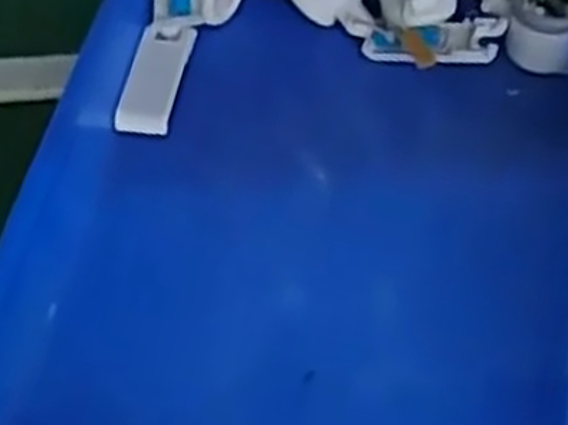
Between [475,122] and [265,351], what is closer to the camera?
[265,351]

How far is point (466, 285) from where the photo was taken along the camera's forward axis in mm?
696

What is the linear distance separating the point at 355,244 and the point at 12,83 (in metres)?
0.320

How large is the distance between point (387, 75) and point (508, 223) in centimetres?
16.1

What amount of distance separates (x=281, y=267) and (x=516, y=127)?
0.202 m

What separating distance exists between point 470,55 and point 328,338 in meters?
0.253

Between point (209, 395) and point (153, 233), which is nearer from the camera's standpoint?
point (209, 395)

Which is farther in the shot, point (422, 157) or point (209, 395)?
point (422, 157)

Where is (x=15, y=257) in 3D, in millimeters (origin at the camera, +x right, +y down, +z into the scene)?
(-162, 27, 651)

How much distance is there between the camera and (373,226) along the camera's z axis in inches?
28.77

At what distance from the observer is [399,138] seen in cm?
77.5

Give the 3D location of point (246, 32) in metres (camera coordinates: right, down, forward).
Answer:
(-0.029, -0.139, 0.846)

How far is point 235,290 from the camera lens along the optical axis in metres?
0.705

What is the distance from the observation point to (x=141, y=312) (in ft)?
2.269

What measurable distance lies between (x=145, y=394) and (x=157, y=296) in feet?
0.240

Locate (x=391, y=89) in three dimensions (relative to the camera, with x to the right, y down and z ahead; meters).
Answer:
(0.079, -0.090, 0.804)

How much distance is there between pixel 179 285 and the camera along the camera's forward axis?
2.317 ft

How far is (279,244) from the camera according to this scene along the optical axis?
2.380ft

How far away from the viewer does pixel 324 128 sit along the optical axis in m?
0.786

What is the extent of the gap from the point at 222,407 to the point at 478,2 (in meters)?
0.378

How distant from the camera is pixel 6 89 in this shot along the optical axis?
2.803 feet
